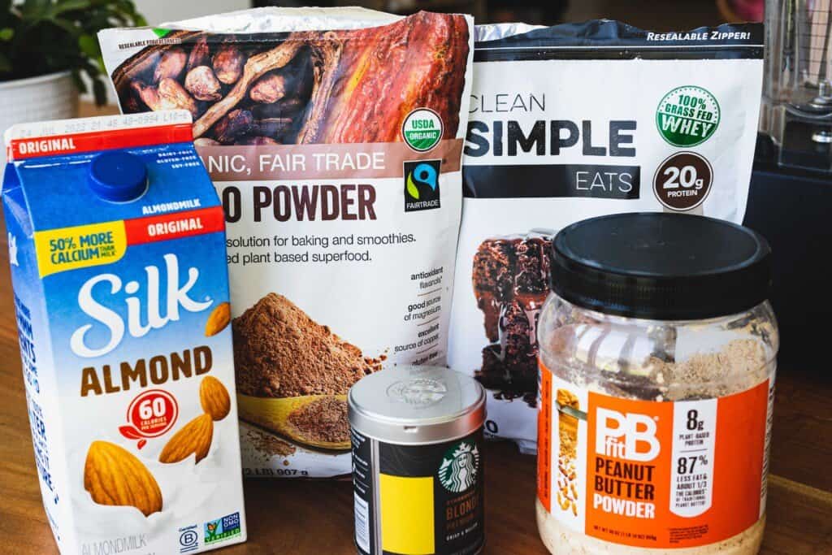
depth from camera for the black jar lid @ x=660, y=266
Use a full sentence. Judging by eye, the black jar lid @ x=660, y=266 is 74.9 cm from the camera.
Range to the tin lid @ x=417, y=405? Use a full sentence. From the lens, the tin lid @ x=417, y=405 is about 79.7 cm away.
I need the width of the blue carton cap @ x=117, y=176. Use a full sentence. The blue carton cap @ x=117, y=176 is approximately 3.1 cm in width.
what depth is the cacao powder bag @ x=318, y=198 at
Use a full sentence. In camera coordinates, the cacao powder bag @ x=318, y=198 has a depth of 88.2 cm.
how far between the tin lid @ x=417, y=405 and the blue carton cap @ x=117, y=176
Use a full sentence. A string stretched from the tin lid @ x=417, y=405 to the blue carton cap @ x=117, y=176 would measure 20.2 cm.
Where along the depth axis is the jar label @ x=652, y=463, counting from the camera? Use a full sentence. The camera depth at the jar label @ x=652, y=463 is 76.1 cm.
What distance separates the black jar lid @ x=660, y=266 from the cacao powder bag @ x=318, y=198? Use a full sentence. The distance of the black jar lid @ x=660, y=266 from the cacao powder bag @ x=318, y=198 is about 23.1 cm.
